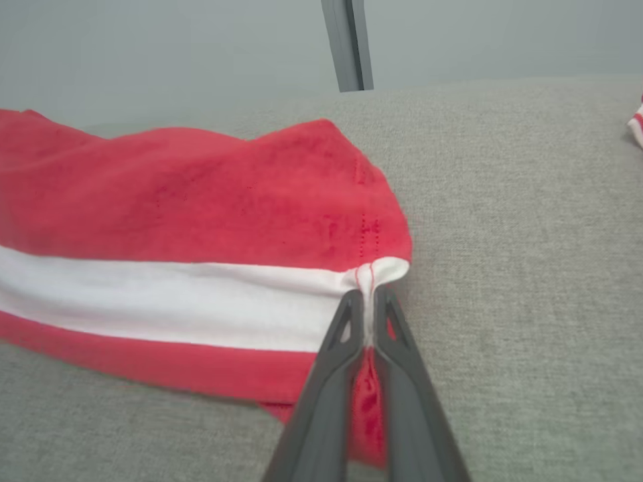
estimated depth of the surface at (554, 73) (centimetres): 52.9
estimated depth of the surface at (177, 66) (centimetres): 71.1
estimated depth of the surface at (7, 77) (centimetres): 82.9
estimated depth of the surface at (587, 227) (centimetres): 13.2
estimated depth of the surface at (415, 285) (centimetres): 12.9
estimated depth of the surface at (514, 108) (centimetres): 23.1
